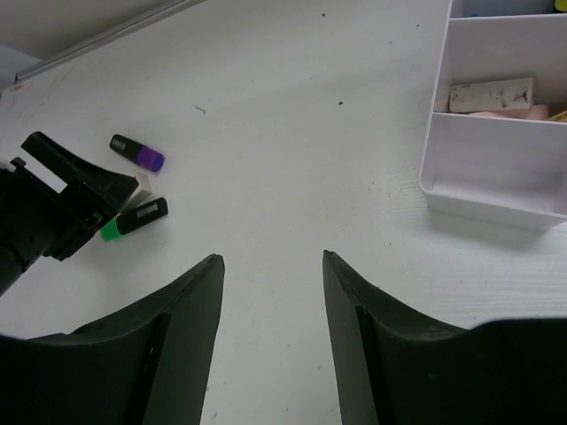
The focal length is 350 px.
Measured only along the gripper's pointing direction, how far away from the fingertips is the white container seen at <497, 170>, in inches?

4.8

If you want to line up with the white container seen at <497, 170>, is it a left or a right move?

right

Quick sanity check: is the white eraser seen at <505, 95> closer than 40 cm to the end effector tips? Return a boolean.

True

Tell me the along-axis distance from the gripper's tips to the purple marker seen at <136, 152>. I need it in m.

0.273

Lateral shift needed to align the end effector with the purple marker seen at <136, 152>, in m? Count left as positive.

0.186

